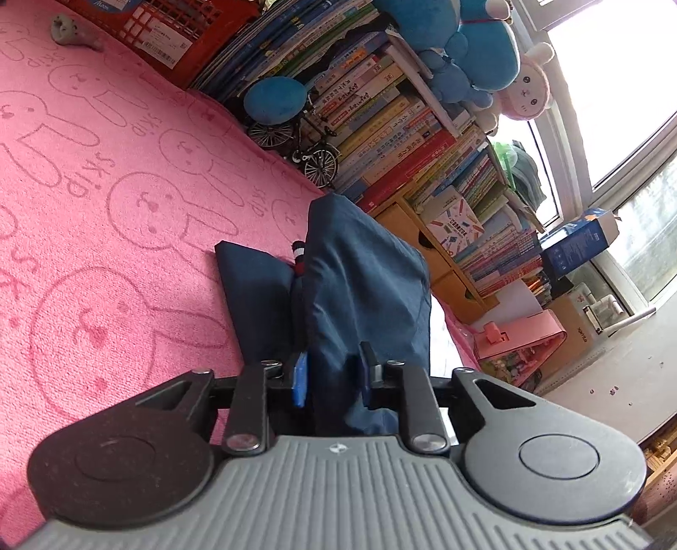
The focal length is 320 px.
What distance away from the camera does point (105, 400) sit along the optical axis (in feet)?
0.30

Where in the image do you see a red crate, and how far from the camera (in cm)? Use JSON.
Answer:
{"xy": [169, 30], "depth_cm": 24.8}

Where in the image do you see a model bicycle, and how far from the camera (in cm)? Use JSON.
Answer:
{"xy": [305, 143], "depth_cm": 43.6}

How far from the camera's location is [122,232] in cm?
14.5

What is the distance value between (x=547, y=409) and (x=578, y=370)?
0.93 meters

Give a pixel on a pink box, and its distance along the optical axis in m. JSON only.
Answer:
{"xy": [525, 338], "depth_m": 0.666}

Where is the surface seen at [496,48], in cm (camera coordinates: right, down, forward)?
(25.7, -36.4, 36.4)

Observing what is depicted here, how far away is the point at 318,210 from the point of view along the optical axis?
7.39 inches

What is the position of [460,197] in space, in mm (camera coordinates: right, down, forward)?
(236, -147, 565)

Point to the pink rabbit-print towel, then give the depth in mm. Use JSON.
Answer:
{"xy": [105, 211], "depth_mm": 141}

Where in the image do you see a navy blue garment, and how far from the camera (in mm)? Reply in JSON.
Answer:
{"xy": [363, 270], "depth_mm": 179}

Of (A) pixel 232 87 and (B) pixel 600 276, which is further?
(B) pixel 600 276

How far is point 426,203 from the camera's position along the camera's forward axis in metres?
0.62

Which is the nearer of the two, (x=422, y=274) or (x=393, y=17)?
(x=422, y=274)

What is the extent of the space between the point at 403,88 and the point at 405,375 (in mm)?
479

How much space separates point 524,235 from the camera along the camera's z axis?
0.69m

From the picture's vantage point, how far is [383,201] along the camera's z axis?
532 millimetres

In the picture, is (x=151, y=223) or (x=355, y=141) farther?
(x=355, y=141)

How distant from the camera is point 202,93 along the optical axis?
0.33 m

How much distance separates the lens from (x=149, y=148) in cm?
20.1

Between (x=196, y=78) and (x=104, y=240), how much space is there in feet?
0.96

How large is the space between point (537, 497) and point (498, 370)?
30.96 inches
